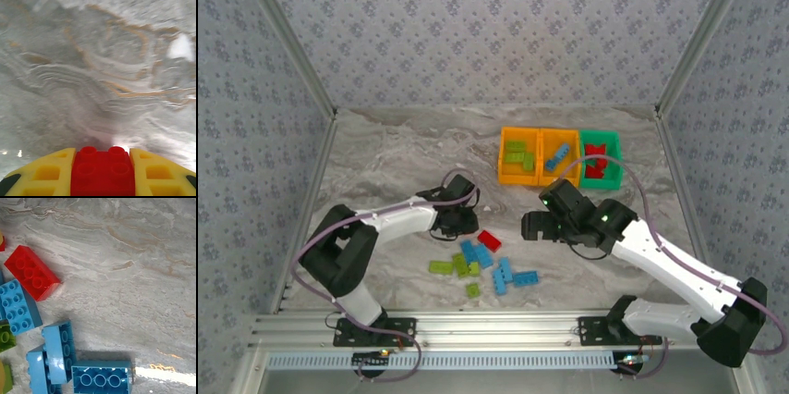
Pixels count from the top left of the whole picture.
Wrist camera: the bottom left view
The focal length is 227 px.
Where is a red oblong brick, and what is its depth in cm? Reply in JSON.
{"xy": [31, 271], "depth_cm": 26.6}
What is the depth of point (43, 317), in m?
0.283
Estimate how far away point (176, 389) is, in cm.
24.4
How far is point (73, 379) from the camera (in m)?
0.246
